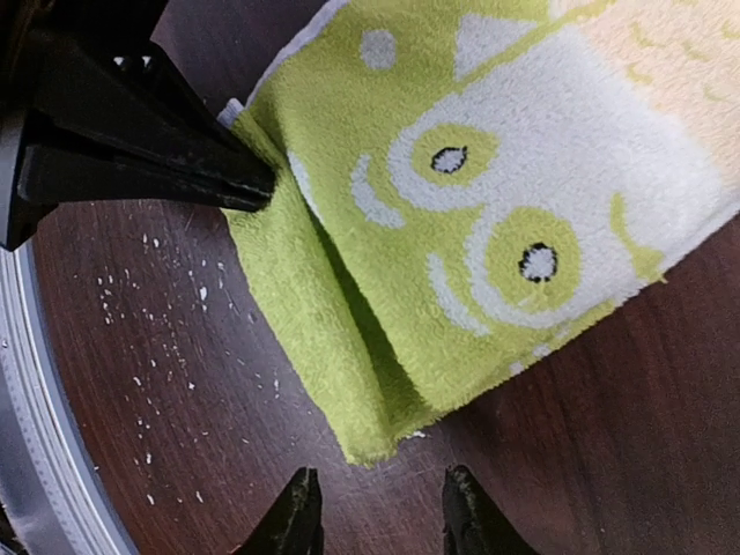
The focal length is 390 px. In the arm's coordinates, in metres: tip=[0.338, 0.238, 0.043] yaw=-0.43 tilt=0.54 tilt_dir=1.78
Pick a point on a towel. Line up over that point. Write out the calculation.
Towel: at (497, 167)
Going straight down, the gripper lands at: (414, 440)
Gap right in the picture: about 0.028 m
Gap up in the picture: about 0.082 m
Picture right, in the arm's axes = (cos(yaw), sin(yaw)) = (cos(-0.43), sin(-0.43)) = (0.909, -0.417)
Picture up, in the arm's axes = (-sin(yaw), cos(yaw)) = (0.417, 0.909)
Move = gap right * picture right + gap up * picture up = 0.028 * (0.909, -0.417) + 0.082 * (0.417, 0.909) = (0.060, 0.063) m
New position = tip + move = (0.338, 0.238) + (0.060, 0.063) = (0.398, 0.301) m
Distance to move = sqrt(0.060^2 + 0.063^2) = 0.087 m
Lined up to begin with (within 0.02 m)? 0.087 >= 0.02, so no
